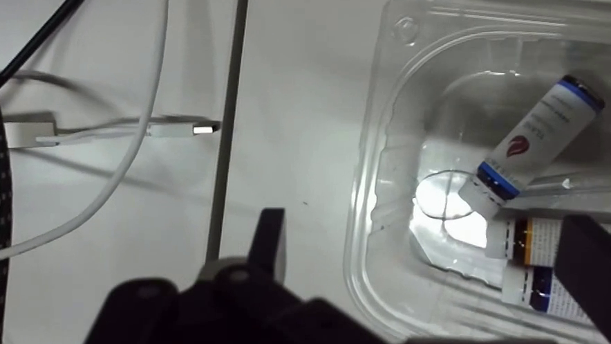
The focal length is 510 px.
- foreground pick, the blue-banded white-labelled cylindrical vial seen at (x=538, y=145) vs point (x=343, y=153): the blue-banded white-labelled cylindrical vial seen at (x=538, y=145)
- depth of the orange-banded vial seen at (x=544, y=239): 242mm
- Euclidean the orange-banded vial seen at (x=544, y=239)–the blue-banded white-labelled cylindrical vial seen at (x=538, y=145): 47mm
